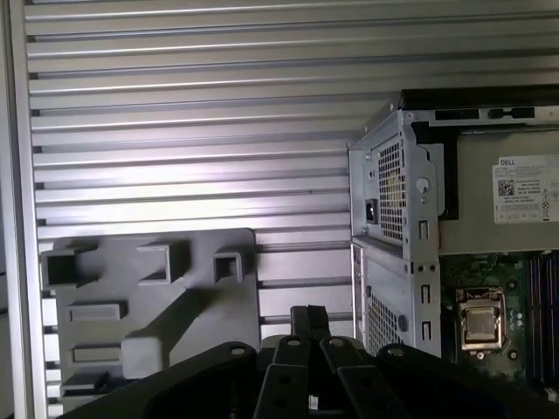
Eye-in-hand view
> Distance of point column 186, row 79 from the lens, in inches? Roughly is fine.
Somewhere near 14 inches.
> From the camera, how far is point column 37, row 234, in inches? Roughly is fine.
It's 15 inches away.
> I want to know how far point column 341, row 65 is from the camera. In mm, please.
366 millimeters.
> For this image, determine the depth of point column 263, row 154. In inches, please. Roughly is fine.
Estimated at 15 inches.
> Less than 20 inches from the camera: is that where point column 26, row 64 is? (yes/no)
yes
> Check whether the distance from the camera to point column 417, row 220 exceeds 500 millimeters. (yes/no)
no
